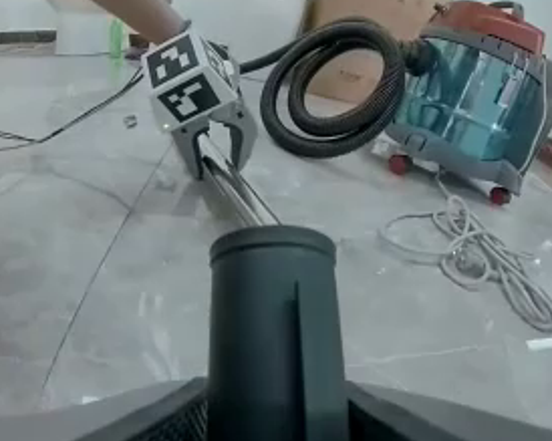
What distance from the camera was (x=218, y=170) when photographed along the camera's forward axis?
40.3 centimetres

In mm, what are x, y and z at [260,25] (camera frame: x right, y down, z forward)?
(-65, -865, 1218)

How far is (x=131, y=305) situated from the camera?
0.766 ft

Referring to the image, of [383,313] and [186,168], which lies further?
[186,168]

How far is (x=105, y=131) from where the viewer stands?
0.522 m

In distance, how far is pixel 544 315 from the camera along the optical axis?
317mm

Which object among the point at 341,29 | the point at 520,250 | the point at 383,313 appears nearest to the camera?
the point at 383,313

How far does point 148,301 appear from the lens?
0.241m

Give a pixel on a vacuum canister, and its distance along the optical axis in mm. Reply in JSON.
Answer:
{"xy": [492, 95], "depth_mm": 546}

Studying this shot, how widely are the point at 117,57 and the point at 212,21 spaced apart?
2.686ft

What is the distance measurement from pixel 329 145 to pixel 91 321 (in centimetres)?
47.8

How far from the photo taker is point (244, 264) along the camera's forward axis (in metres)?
0.093

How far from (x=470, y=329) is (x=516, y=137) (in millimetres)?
574

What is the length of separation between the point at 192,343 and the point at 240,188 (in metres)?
0.209

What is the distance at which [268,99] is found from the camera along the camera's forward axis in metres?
0.660

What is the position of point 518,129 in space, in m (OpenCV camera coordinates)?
(0.570, -0.216, 0.594)

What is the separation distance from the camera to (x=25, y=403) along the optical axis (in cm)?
14.3

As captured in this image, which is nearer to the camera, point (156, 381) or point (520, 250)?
point (156, 381)
